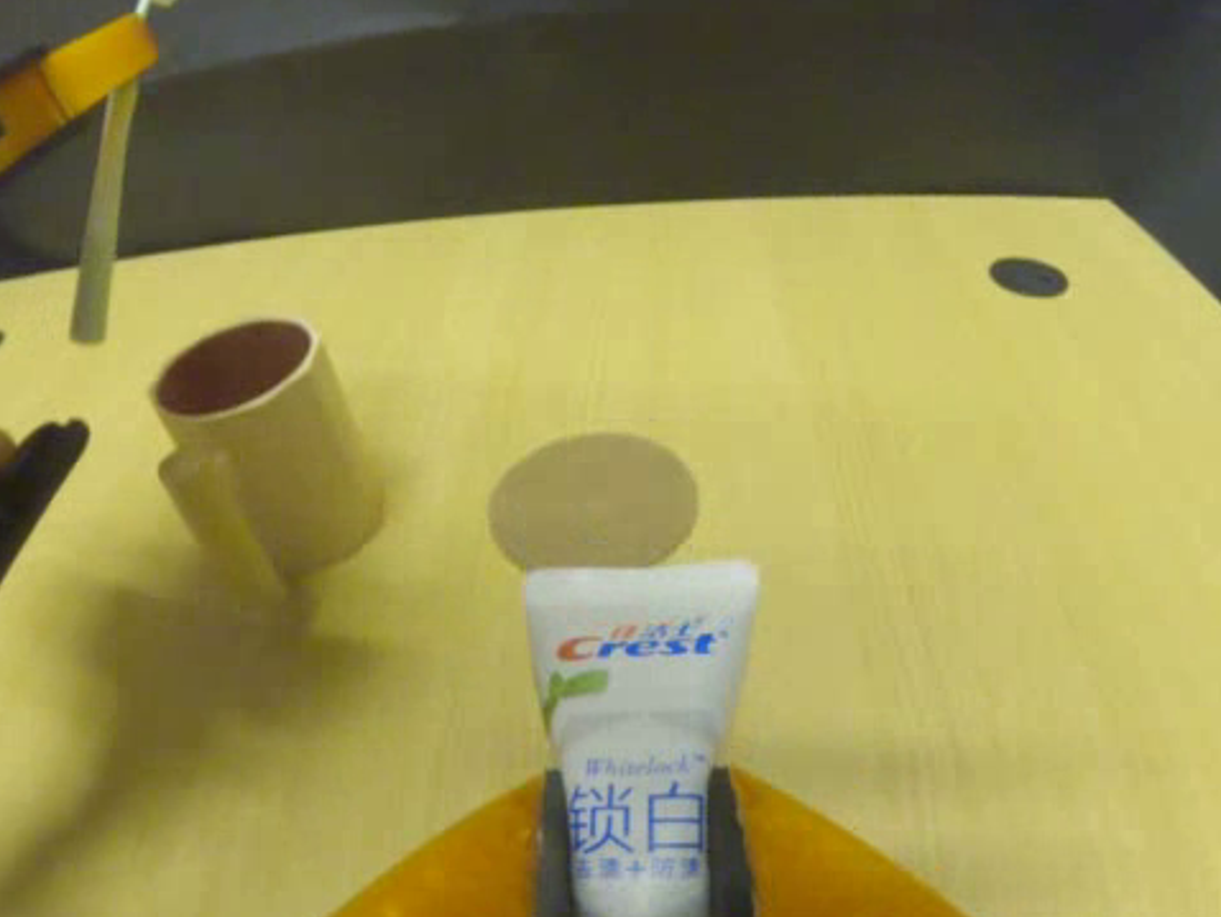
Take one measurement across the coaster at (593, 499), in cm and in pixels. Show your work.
Physical span ≈ 9.5 cm
Opposite edges: (488, 505), (697, 495)
Span in pixels = √((697 − 488)² + (505 − 495)²) = 209 px
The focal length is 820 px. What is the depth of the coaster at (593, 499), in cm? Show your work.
Depth = focal length × physical span / span in pixels = 820 × 9.5 / 209 = 37.3 cm
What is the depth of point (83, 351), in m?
0.506
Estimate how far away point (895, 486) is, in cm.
36.1
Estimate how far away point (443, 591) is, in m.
0.329
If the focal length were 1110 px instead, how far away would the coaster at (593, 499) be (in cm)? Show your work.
Depth = focal length × physical span / span in pixels = 1110 × 9.5 / 209 = 50.5 cm
